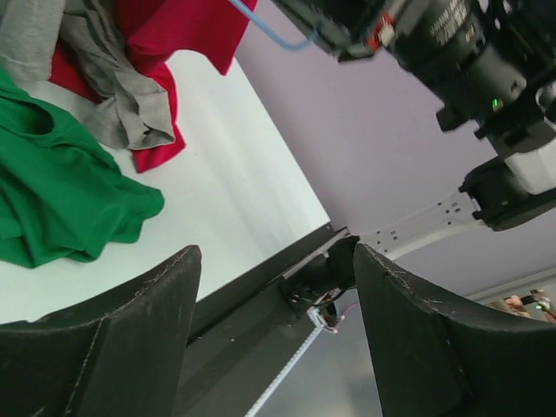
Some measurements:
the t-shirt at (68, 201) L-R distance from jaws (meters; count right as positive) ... -0.21
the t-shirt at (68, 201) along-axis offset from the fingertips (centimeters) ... 14
